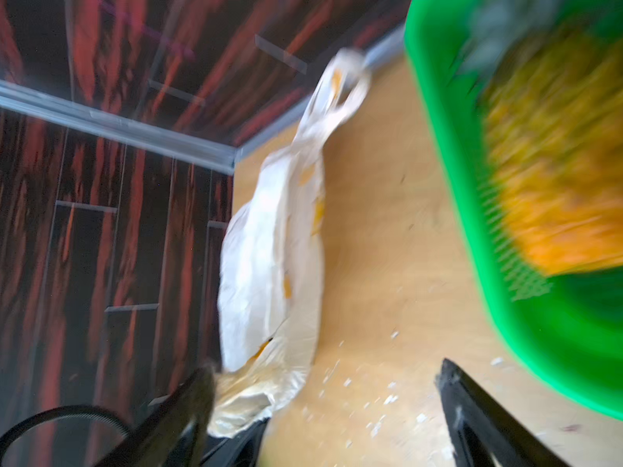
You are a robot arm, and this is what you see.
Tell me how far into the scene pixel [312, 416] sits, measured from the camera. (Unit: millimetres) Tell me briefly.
455 millimeters or so.
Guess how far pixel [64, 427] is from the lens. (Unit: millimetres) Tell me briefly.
Estimated at 602 millimeters.
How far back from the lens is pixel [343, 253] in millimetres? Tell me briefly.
432 millimeters, roughly.
